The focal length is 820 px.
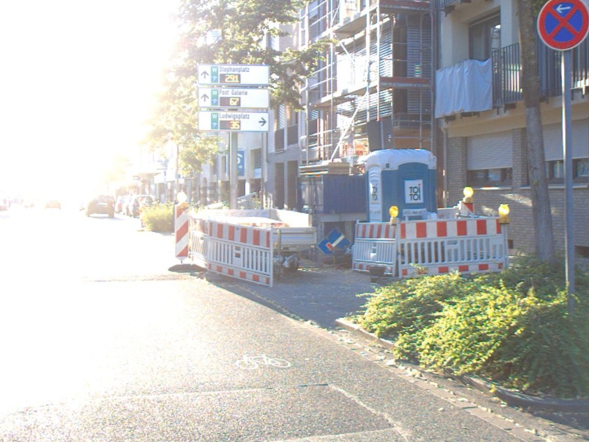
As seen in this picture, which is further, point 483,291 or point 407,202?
point 407,202

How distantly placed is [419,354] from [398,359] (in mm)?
231

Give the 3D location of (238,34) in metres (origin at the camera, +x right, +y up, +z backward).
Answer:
(-1.74, 5.50, -25.39)

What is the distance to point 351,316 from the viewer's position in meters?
10.2

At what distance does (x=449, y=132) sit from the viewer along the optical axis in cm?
2225

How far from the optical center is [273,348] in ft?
27.9

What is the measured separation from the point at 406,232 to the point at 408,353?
642 centimetres

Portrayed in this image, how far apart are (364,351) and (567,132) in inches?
426

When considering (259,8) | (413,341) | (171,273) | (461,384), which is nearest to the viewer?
(461,384)

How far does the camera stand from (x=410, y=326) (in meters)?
8.48

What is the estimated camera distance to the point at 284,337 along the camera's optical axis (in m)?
9.19

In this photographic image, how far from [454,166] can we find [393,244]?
25.9ft

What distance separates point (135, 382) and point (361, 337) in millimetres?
2851

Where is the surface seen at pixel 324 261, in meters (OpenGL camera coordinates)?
(0.65, -0.84, -17.93)

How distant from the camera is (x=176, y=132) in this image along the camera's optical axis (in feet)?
109

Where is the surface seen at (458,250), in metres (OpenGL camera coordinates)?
(2.99, -0.51, -14.83)

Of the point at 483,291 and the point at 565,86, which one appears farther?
the point at 565,86

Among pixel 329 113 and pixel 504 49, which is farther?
pixel 329 113

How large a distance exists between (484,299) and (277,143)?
3358 centimetres

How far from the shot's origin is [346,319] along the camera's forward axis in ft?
31.9

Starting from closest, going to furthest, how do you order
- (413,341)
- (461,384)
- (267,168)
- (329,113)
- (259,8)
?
(461,384) → (413,341) → (259,8) → (329,113) → (267,168)

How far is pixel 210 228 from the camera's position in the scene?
17286 mm

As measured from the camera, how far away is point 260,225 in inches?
635
